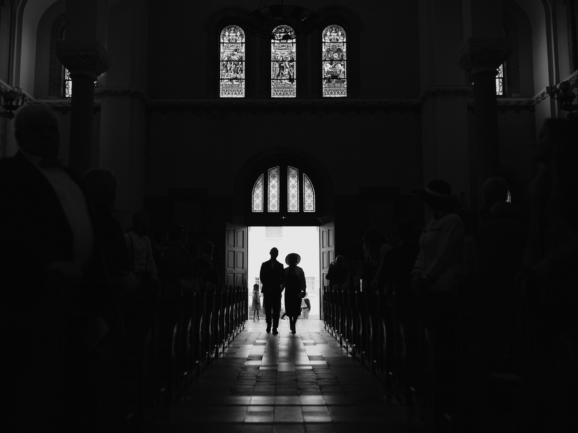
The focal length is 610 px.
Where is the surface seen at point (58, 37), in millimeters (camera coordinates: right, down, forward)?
(-6540, -5086, 17115)

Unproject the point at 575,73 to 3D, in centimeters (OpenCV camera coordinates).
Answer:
(687, -343, 1463)

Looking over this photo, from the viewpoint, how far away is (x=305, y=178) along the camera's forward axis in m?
17.1

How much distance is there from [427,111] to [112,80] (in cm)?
829

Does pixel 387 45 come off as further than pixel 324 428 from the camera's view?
Yes

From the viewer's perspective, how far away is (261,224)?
17.0 m

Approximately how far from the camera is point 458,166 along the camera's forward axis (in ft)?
50.7

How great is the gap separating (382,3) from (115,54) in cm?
752

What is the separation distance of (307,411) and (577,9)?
1439cm

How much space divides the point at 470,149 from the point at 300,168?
4673mm

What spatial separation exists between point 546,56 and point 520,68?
31.6 inches

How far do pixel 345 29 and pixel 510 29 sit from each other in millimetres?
4677

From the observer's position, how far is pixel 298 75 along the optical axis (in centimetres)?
1718

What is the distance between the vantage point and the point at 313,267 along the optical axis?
2761 cm

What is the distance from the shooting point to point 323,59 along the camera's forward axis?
56.8ft

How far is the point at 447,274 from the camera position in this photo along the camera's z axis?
15.6 ft

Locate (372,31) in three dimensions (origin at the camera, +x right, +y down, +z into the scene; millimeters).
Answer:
(2353, -5211, 17112)

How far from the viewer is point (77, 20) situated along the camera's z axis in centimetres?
1148

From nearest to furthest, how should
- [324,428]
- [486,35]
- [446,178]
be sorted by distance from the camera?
[324,428] → [486,35] → [446,178]

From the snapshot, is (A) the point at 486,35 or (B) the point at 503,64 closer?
(A) the point at 486,35

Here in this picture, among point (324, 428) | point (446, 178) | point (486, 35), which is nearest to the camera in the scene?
point (324, 428)

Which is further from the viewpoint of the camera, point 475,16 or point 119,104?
point 119,104

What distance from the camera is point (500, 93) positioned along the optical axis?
17.3m
